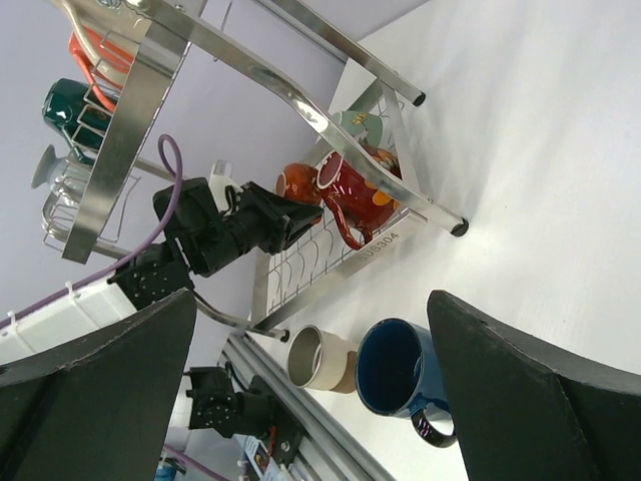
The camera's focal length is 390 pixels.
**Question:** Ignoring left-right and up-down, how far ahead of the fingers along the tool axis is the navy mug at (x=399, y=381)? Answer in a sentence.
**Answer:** Only counting the approach direction, the navy mug at (x=399, y=381) is forward of the fingertip plane by 7.5 cm.

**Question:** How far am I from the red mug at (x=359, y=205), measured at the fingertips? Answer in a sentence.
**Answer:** Measured from the fingertips, the red mug at (x=359, y=205) is 34.4 cm away.

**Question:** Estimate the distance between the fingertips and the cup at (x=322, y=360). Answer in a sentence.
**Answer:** From the end effector fingertips to the cup at (x=322, y=360) it is 32.9 cm.

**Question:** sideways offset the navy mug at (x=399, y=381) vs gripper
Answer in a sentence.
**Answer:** The side-to-side move that centers the gripper on the navy mug at (x=399, y=381) is 8.8 cm right.

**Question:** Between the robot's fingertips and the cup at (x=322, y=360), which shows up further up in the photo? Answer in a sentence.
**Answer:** In the photo, the robot's fingertips appear further up.

